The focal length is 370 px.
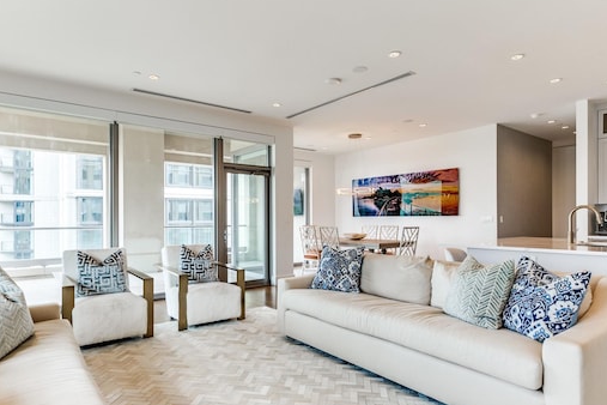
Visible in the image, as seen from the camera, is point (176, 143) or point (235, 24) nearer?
point (235, 24)

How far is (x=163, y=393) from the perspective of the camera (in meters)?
2.48

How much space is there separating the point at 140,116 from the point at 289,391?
4.27m

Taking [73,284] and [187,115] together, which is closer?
[73,284]

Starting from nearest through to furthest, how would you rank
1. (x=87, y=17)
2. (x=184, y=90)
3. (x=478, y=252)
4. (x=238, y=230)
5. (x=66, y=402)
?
1. (x=66, y=402)
2. (x=87, y=17)
3. (x=478, y=252)
4. (x=184, y=90)
5. (x=238, y=230)

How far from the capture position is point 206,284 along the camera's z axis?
418 centimetres

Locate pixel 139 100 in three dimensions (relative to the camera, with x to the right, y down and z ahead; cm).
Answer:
(-226, -140, 515)

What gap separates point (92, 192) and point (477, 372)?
4905 mm

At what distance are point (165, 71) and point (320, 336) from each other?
3289mm

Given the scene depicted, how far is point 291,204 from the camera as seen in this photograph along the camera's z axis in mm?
6677

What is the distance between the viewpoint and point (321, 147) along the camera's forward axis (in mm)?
8864

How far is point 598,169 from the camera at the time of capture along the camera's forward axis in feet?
17.8

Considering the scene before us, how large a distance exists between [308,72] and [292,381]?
126 inches

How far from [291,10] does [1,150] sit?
385 cm

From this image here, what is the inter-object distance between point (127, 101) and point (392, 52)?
3.54m

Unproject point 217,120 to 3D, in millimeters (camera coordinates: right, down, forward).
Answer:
(-1367, -1289, 5906)

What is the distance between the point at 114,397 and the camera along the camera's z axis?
7.96 ft

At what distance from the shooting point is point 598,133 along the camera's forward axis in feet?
17.8

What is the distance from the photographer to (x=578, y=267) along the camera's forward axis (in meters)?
3.15

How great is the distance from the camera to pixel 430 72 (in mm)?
4221

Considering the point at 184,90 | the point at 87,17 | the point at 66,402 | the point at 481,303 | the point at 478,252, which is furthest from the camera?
the point at 184,90

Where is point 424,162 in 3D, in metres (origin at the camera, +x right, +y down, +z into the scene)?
(2.50, -0.82, 7.66)

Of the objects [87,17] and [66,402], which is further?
[87,17]
